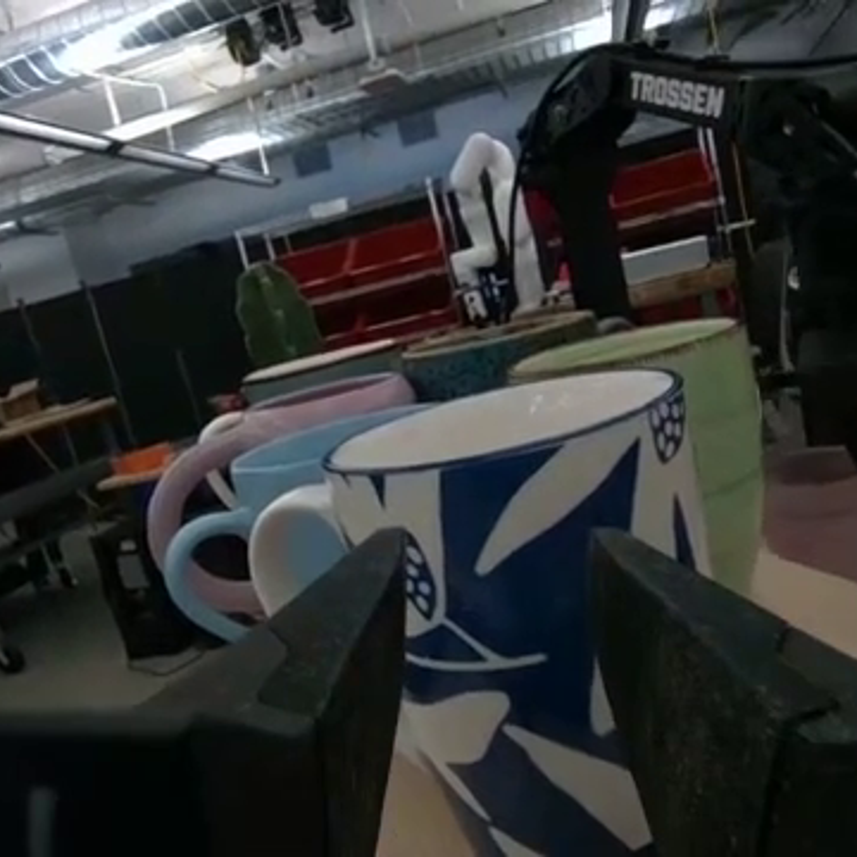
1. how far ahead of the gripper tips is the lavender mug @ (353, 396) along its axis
Roughly 23 centimetres.
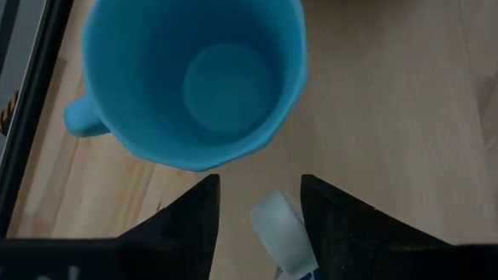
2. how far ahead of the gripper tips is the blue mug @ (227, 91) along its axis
Roughly 8 centimetres.
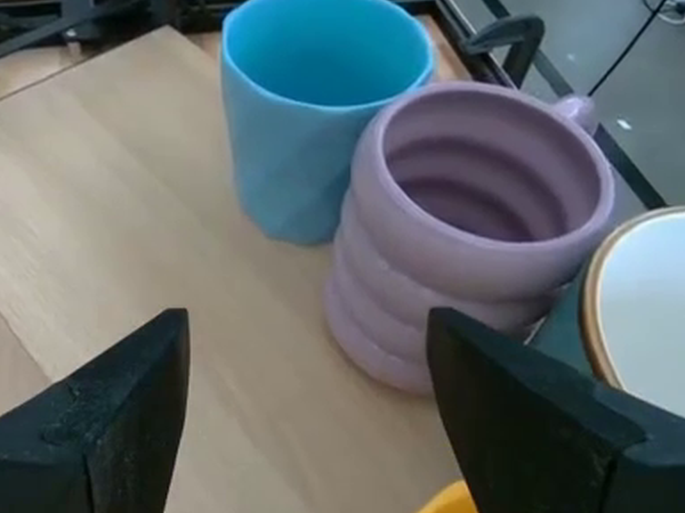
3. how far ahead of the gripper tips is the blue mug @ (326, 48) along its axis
Roughly 20 centimetres.
